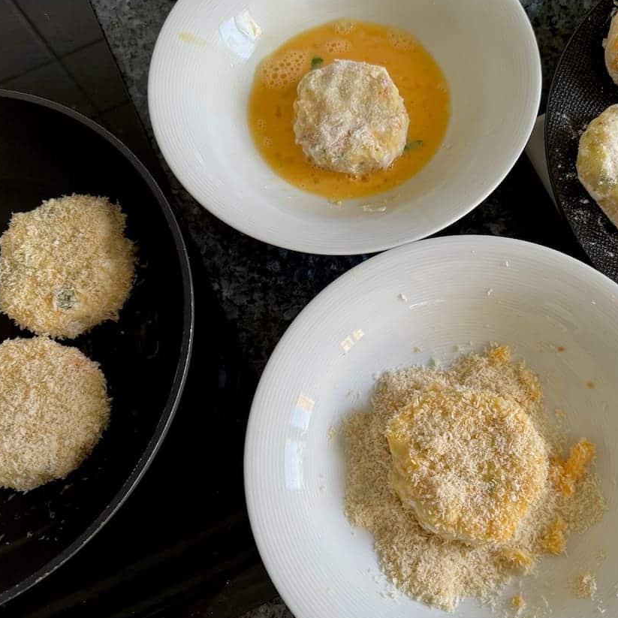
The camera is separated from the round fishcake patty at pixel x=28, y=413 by 39.9cm.
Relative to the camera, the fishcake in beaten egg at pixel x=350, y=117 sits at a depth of 41.8cm.
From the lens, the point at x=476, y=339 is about 40.5cm away.
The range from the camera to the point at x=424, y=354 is 40.5cm.
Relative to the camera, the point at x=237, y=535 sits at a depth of 41.2cm.
